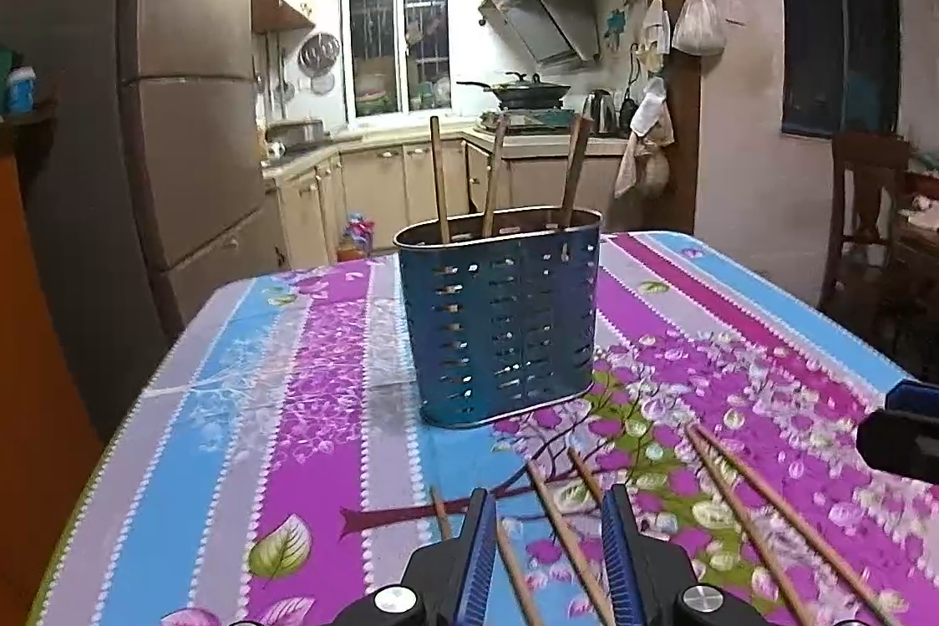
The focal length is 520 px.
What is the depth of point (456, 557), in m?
0.10
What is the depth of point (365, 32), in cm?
289.0
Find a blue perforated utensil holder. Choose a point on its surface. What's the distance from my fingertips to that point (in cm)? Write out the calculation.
Where the fingertips would meet: pixel (545, 500), depth ≈ 13.1 cm
Blue perforated utensil holder: pixel (499, 312), depth ≈ 35.1 cm
Ahead = object depth - fingertip depth = 35.1 - 13.1 = 22.0 cm
Right of the fingertips ≈ -3.2 cm
Down from the fingertips ≈ -7.2 cm
Distance = sqrt(ahead^2 + right^2 + down^2) = sqrt(22.0^2 + (-3.2)^2 + (-7.2)^2) = 23.4 cm
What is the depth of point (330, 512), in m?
0.30
